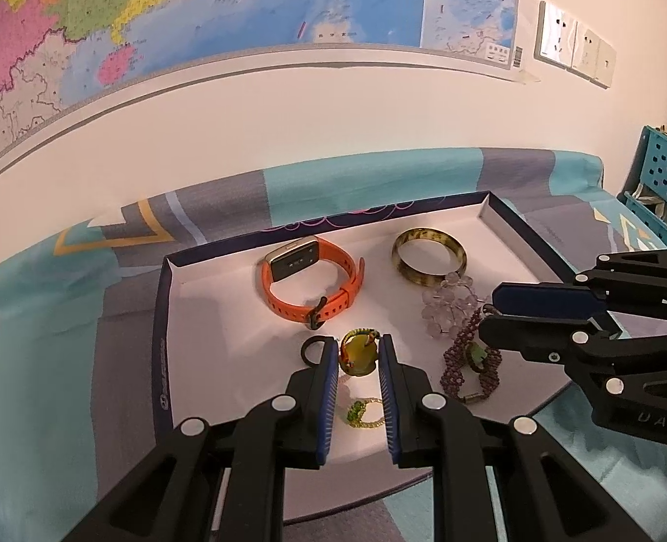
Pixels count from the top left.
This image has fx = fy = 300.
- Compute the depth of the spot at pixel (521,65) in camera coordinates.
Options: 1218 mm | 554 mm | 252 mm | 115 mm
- 252 mm
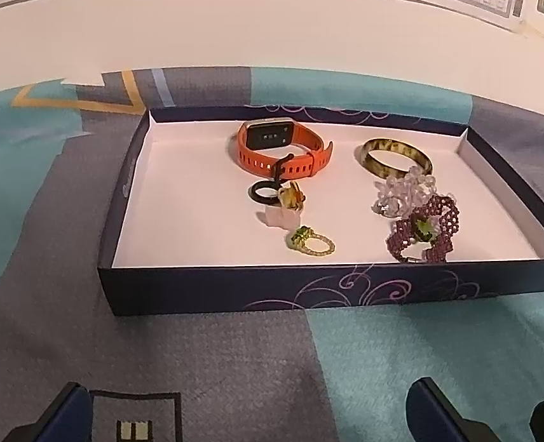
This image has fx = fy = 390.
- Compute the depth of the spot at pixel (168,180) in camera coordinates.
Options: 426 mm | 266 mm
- 266 mm
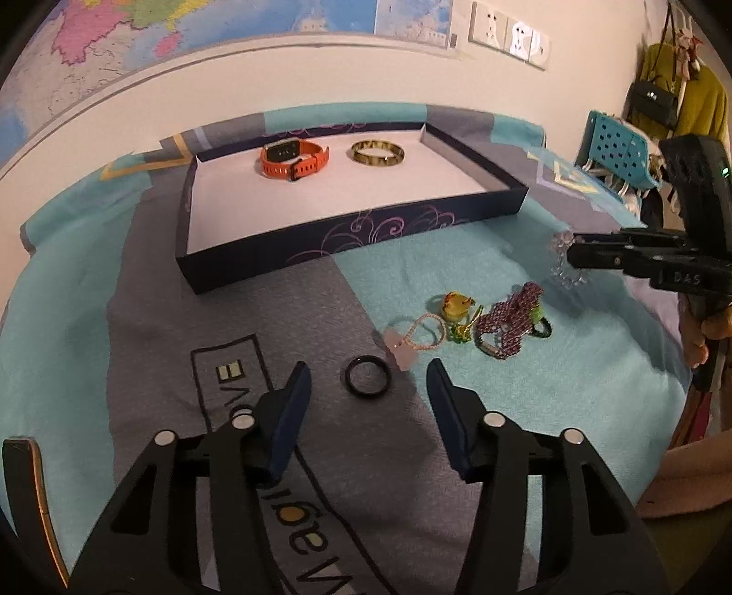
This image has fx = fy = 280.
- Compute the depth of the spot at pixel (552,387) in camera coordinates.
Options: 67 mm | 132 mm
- 132 mm
